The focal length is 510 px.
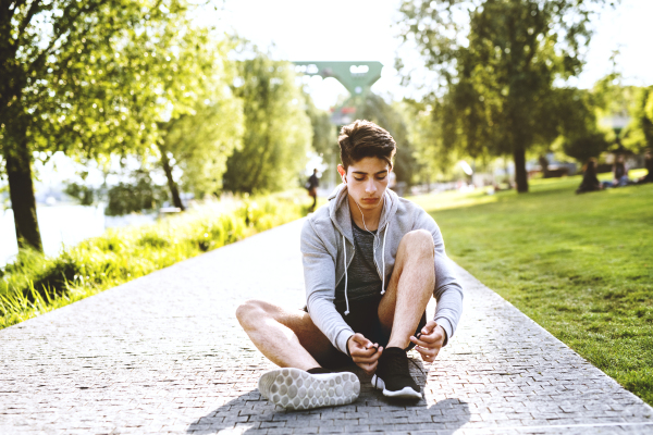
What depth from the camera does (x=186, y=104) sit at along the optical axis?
1254 centimetres

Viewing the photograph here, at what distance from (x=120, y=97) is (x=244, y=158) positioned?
66.3ft

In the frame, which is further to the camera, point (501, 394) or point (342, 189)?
point (342, 189)

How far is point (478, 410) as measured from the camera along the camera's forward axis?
239 cm

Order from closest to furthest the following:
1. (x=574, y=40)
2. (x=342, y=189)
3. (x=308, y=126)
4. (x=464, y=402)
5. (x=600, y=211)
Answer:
(x=464, y=402) < (x=342, y=189) < (x=600, y=211) < (x=574, y=40) < (x=308, y=126)

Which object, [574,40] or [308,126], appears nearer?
[574,40]

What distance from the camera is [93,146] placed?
10.2m

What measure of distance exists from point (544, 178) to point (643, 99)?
28.9ft

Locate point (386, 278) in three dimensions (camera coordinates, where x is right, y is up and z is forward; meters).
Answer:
(0.35, -0.35, 2.97)

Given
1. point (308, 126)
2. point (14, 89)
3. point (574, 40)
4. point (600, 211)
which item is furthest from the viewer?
point (308, 126)

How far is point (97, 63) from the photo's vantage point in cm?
970

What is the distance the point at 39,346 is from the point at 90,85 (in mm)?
7116

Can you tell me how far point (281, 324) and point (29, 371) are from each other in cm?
179

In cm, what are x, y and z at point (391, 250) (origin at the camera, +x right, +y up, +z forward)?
(37, -19, 297)

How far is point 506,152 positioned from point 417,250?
24117 millimetres

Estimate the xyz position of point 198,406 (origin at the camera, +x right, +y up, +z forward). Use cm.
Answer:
(-65, -96, 261)

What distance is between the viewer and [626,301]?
14.2 ft

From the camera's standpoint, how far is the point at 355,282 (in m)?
2.98

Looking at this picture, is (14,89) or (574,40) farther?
(574,40)

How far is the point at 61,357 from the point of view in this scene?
3.57 m

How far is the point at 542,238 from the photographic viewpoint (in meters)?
8.74

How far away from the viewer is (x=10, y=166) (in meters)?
9.82

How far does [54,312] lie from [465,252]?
19.0 feet
